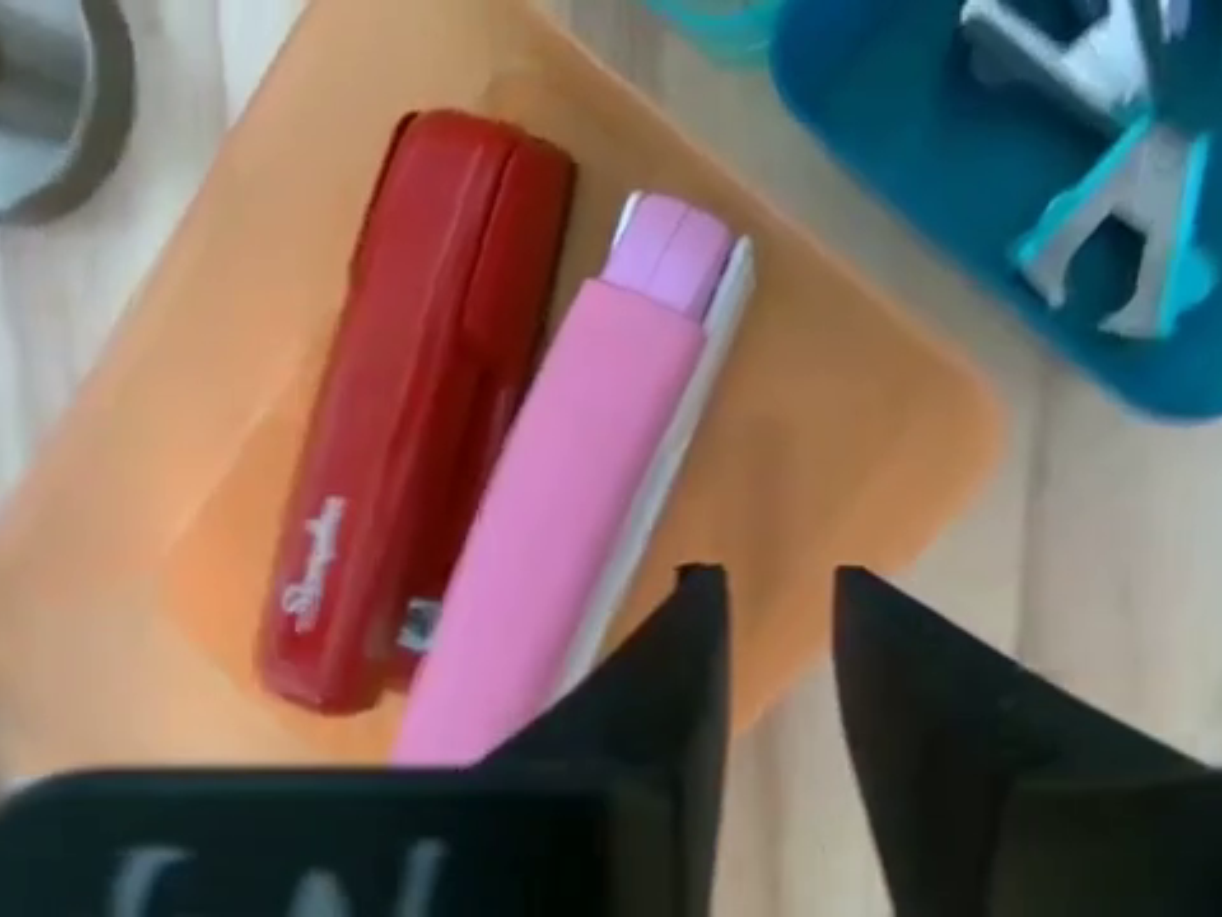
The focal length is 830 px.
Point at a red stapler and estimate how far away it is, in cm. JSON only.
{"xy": [439, 332], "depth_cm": 20.7}
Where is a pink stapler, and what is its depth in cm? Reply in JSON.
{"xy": [609, 416], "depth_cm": 19.4}
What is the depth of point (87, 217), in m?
0.265
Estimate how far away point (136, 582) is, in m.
0.267
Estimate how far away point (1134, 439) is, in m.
0.230
